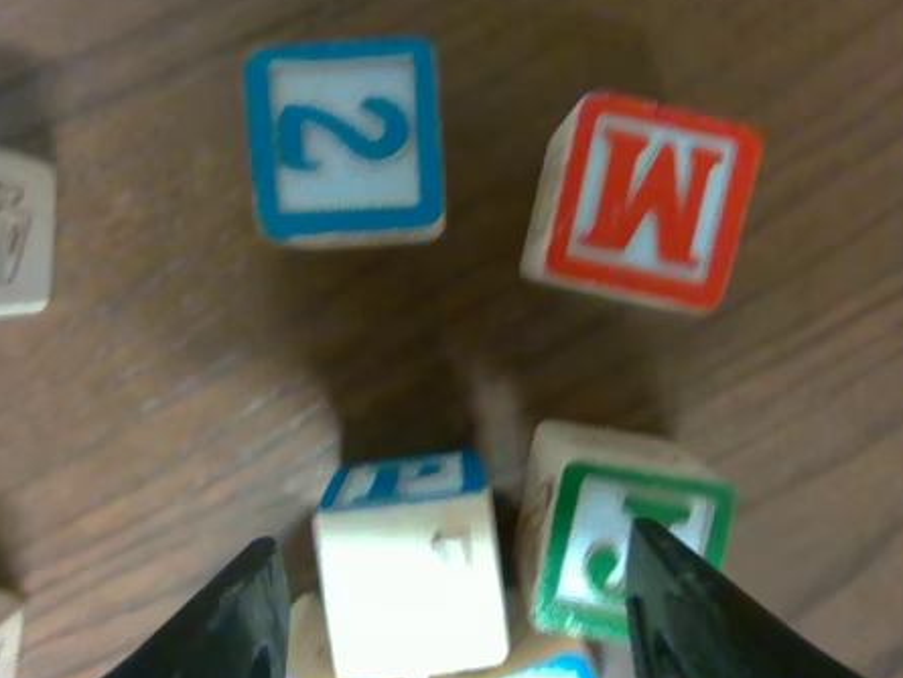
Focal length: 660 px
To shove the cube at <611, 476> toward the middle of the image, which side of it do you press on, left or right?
right
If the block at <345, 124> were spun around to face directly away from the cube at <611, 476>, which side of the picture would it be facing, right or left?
left
